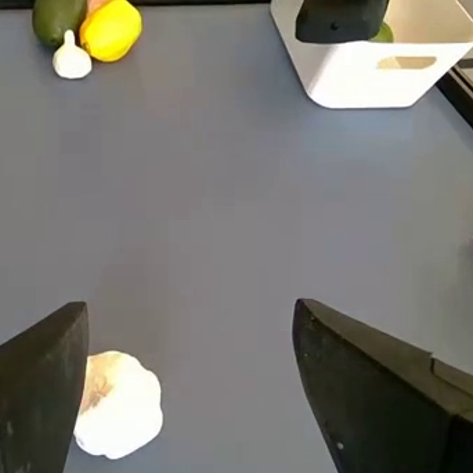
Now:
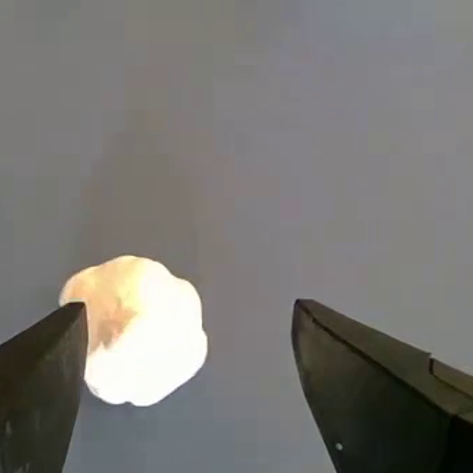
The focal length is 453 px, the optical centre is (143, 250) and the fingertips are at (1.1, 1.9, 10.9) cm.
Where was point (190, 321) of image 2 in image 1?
[151, 400]
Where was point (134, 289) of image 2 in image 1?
[116, 373]
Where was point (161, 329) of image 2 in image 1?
[134, 398]
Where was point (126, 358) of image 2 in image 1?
[106, 419]
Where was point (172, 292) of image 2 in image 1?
[141, 378]
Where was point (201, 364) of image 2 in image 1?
[158, 432]
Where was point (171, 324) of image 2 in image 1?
[138, 399]
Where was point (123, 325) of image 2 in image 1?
[106, 394]
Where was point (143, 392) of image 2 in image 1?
[115, 447]
